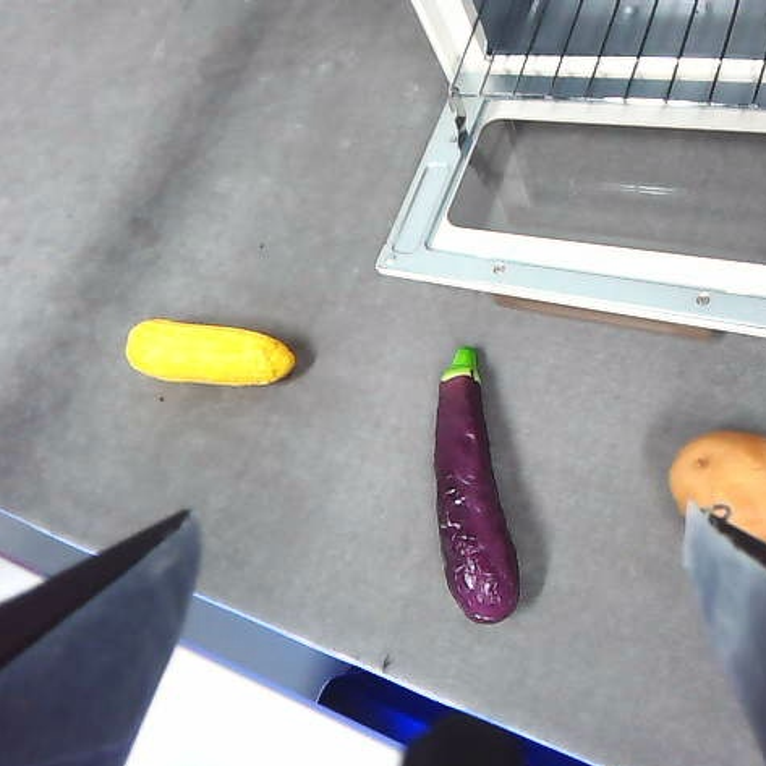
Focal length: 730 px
If the camera were focused on the potato, would switching to the corn mean focusing farther away?
Answer: Yes
If a level laser beam moves upward across the image from its bottom, which of the potato or the corn does it cross first?
Answer: The potato
If the corn stays put and the eggplant is nudged sideways toward it, is the eggplant nudged left or right?
Answer: Left
To move the corn off the picture by the shortest route, should it be slid left or right?
Answer: Left
Would moving the eggplant a bit to the left, as the camera sees it, bring it sideways closer to the potato?
Answer: No
Scanning upward from the bottom edge of the image, which of the potato or the corn do you hit first?
Answer: The potato
